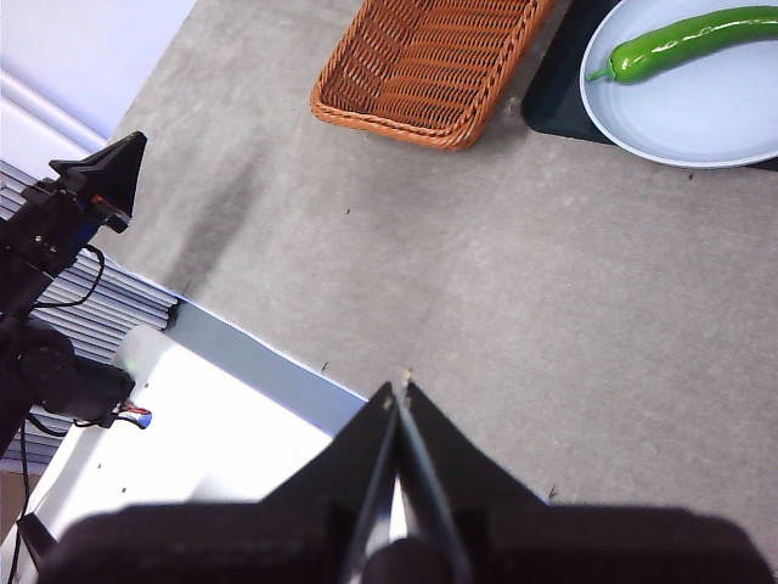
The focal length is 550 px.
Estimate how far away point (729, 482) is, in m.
0.324
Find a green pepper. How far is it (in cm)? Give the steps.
Position in the image: (660, 49)
Edge pixels: (675, 23), (687, 60)
Span in pixels = √((687 − 675)² + (60 − 23)²) = 39 px
True span ≈ 2.8 cm
Depth = focal length × true span / span in pixels = 550 × 2.8 / 39 = 39.5 cm
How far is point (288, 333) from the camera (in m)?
0.516
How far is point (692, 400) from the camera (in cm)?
34.8
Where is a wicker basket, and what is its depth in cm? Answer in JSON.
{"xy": [419, 69], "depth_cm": 54.3}
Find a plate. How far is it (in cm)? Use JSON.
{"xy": [703, 114], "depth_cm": 40.5}
